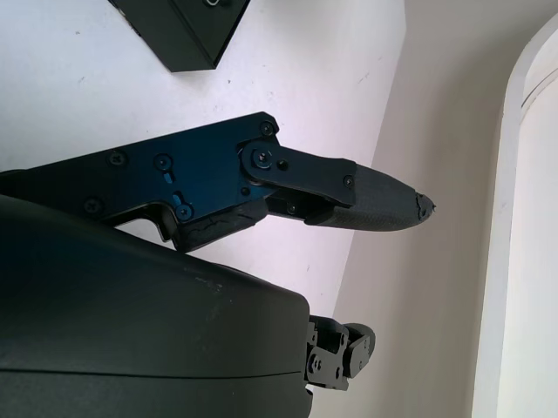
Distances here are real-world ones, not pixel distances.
<question>how far point column 544, row 39 from point column 174, row 166
Roughly is fine.</question>
<answer>roughly 1.10 metres</answer>
<question>Tell me the distance from the viewpoint to point column 387, row 273. Roughly is fine.</question>
<answer>roughly 0.74 metres</answer>
<question>Please estimate how far point column 387, row 273 lies from point column 102, row 40. Roughly is fine.</question>
<answer>roughly 0.68 metres</answer>
